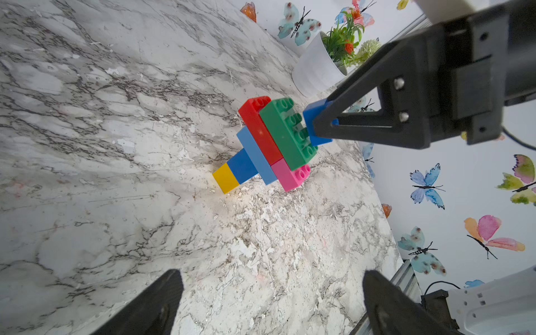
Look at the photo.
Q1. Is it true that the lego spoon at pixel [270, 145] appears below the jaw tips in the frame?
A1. no

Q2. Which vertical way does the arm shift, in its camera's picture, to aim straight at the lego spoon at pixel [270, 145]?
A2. up

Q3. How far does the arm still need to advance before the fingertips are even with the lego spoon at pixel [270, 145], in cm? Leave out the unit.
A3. 10.2

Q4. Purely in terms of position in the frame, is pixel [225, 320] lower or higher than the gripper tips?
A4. lower

